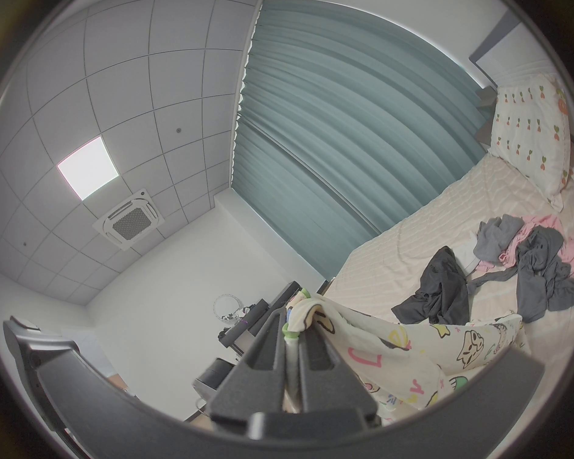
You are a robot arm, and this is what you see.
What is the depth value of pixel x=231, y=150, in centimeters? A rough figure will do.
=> 256 cm.
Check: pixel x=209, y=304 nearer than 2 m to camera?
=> No.
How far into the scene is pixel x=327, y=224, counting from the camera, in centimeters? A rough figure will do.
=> 216 cm.
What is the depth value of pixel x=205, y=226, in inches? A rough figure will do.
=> 126 in.
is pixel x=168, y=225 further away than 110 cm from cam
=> Yes.
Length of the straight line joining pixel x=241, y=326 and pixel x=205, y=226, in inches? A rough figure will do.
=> 85 in.
